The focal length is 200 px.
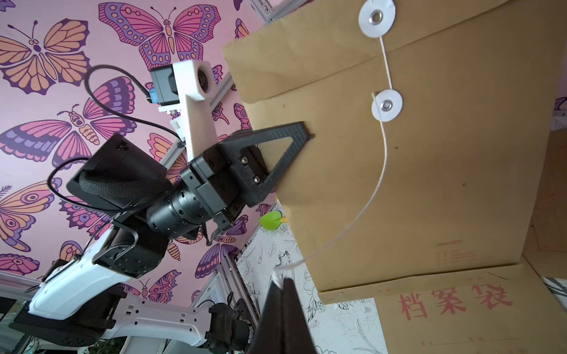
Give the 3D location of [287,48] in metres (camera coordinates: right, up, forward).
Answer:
(0.003, 0.093, 0.158)

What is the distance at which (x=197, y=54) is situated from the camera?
619 millimetres

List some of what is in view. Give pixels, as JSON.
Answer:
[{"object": "string", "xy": [384, 160]}]

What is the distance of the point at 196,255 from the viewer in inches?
30.86

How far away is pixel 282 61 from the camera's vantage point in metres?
0.162

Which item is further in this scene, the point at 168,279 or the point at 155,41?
the point at 168,279

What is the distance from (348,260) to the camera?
0.819ft

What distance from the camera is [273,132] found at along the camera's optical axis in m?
0.182

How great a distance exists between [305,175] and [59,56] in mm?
689

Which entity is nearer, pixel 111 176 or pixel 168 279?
pixel 111 176

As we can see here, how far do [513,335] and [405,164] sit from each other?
1.049ft

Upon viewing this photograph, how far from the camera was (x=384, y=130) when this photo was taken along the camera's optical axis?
0.567 ft

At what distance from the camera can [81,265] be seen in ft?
0.880

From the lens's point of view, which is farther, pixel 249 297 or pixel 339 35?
pixel 249 297

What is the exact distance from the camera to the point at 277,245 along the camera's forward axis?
68.0 centimetres

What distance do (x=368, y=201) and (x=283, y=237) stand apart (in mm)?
513

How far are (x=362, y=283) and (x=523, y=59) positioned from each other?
9.72 inches

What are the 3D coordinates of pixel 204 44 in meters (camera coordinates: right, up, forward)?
(-0.241, 0.380, 0.621)
